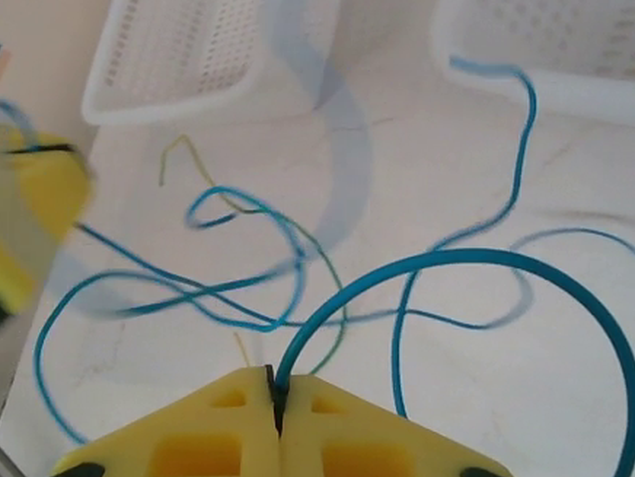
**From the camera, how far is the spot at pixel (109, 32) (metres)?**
~0.551 meters.

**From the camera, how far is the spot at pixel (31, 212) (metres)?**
~0.136 meters.

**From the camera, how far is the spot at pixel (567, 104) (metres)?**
~0.248 meters.

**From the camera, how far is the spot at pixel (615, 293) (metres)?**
~0.314 meters.

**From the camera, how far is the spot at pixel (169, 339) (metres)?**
~0.529 meters.

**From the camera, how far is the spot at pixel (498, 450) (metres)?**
~0.330 meters.

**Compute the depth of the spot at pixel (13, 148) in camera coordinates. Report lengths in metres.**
~0.143 meters.

